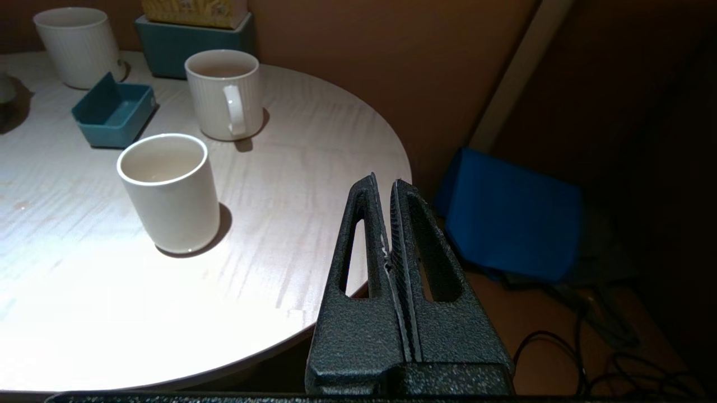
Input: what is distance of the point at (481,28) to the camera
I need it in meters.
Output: approximately 0.686 meters
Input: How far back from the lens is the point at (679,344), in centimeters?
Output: approximately 68.1 centimeters
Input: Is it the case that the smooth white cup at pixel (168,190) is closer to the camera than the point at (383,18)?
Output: yes
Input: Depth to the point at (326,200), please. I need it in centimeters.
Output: approximately 44.4 centimeters
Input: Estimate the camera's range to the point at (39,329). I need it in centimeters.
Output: approximately 29.8 centimeters
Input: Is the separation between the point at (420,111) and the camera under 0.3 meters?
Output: no
